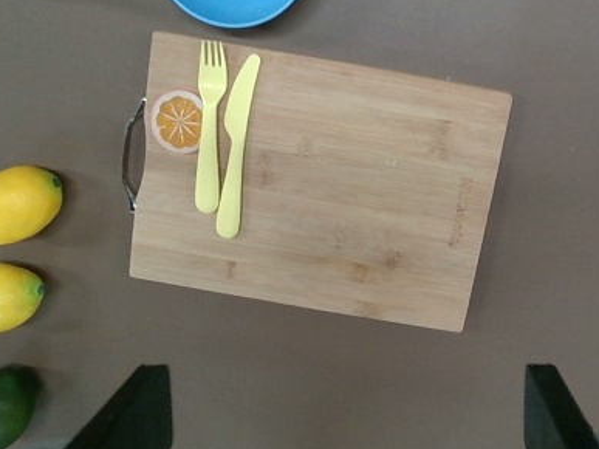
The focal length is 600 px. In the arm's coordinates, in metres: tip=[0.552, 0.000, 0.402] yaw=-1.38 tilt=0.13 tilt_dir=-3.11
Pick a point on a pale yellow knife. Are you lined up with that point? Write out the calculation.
Pale yellow knife: at (239, 101)
Spot straight below the gripper: (384, 126)
Error right in the image: about -0.130 m
Error up in the image: about 0.027 m
Image right, in the arm's axes = (cos(yaw), sin(yaw)) = (cos(-1.38), sin(-1.38)) = (0.190, -0.982)
Image up, in the arm's axes = (-sin(yaw), cos(yaw)) = (0.982, 0.190)
Move = error right * image right + error up * image up = -0.130 * (0.190, -0.982) + 0.027 * (0.982, 0.190) = (0.002, 0.133) m
Goal = tip + move = (0.552, 0.000) + (0.002, 0.133) = (0.554, 0.133) m
Distance to move = sqrt(0.002^2 + 0.133^2) = 0.133 m
Lined up (within 0.02 m)? 0.133 >= 0.02, so no
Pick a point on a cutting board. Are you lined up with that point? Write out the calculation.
Cutting board: at (373, 163)
Spot straight below the gripper: (384, 126)
Error right in the image: about -0.011 m
Error up in the image: about -0.034 m
Image right, in the arm's axes = (cos(yaw), sin(yaw)) = (cos(-1.38), sin(-1.38)) = (0.190, -0.982)
Image up, in the arm's axes = (-sin(yaw), cos(yaw)) = (0.982, 0.190)
Move = error right * image right + error up * image up = -0.011 * (0.190, -0.982) + (-0.034) * (0.982, 0.190) = (-0.035, 0.004) m
Goal = tip + move = (0.552, 0.000) + (-0.035, 0.004) = (0.517, 0.004) m
Distance to move = sqrt((-0.035)^2 + 0.004^2) = 0.035 m
Lined up (within 0.02 m)? 0.035 >= 0.02, so no
